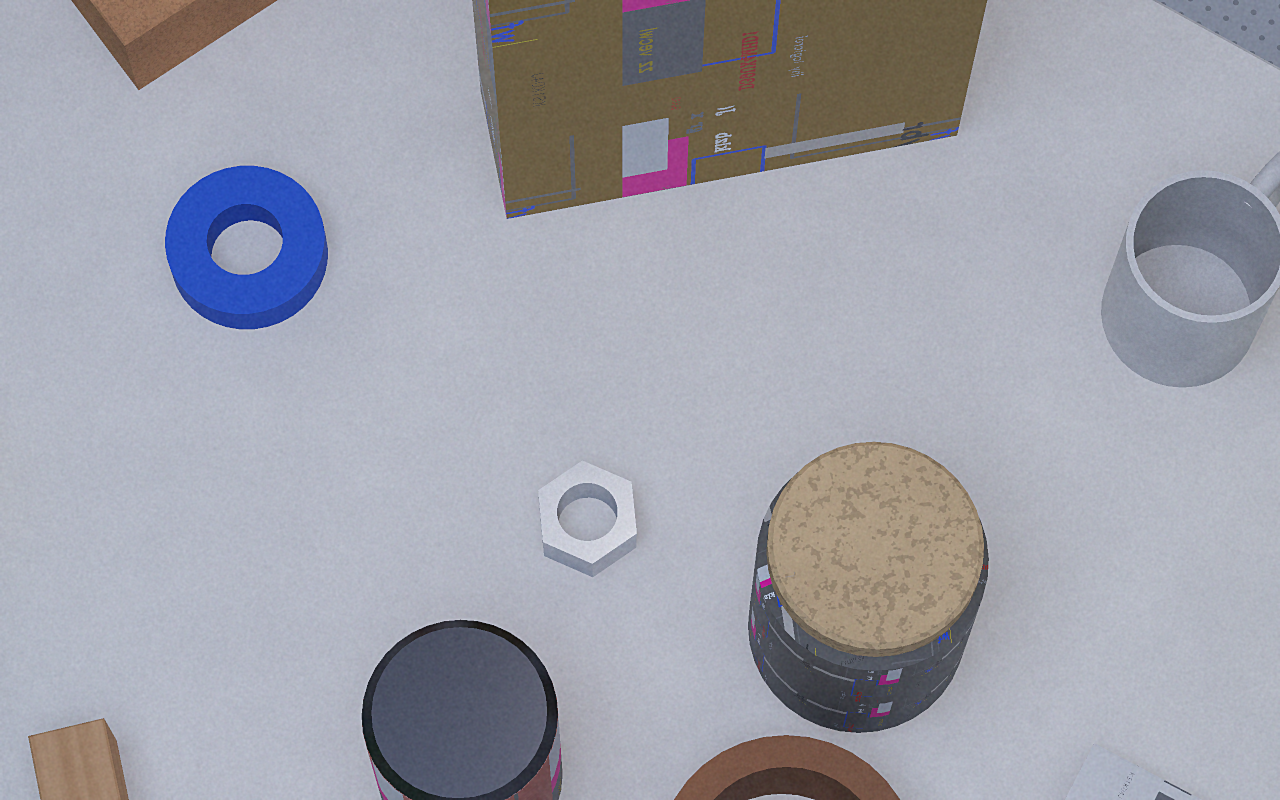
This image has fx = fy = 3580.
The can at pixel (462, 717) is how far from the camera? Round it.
1.3 metres or so.
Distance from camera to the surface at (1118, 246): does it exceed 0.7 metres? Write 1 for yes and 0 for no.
1
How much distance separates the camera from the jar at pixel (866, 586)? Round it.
It's roughly 1.3 metres from the lens.
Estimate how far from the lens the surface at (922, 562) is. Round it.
1.3 metres from the camera.
